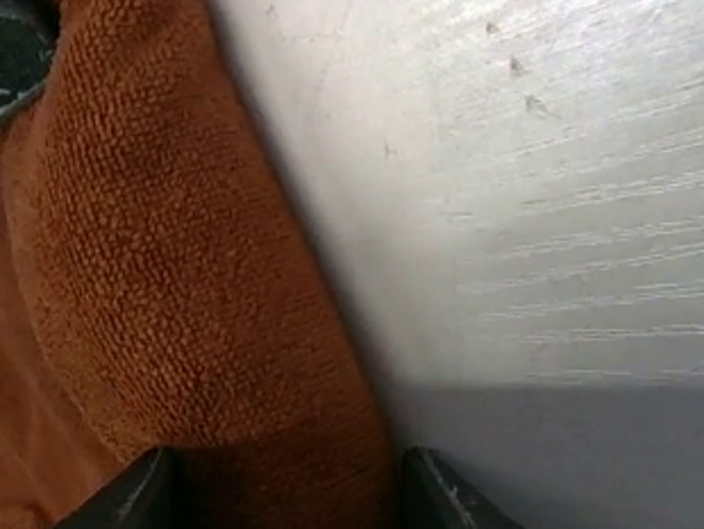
<question>i need the depth for pixel (x=593, y=230)
1) 58 mm
2) 108 mm
3) 32 mm</question>
<answer>2) 108 mm</answer>
<question>what is distance of pixel (x=144, y=73) to the camera
1) 219 mm
2) 137 mm
3) 352 mm</question>
<answer>2) 137 mm</answer>
<question>Pixel (x=42, y=160) is how far from the camera?
1) 262 mm
2) 143 mm</question>
<answer>2) 143 mm</answer>
<question>ok so pixel (x=107, y=30) and pixel (x=643, y=307), which one is further away from the camera in this shot
1) pixel (x=107, y=30)
2) pixel (x=643, y=307)</question>
<answer>1) pixel (x=107, y=30)</answer>
<question>So how far is pixel (x=42, y=160) from pixel (x=643, y=307)?
1) 18 mm
2) 54 mm
3) 94 mm
4) 31 mm</question>
<answer>3) 94 mm</answer>
<question>is pixel (x=541, y=437) further away than 300 mm from cam
1) No
2) Yes</question>
<answer>1) No</answer>
<question>For the log: distance between pixel (x=144, y=73) and pixel (x=107, y=30)? Answer in mm.</question>
<answer>8 mm</answer>
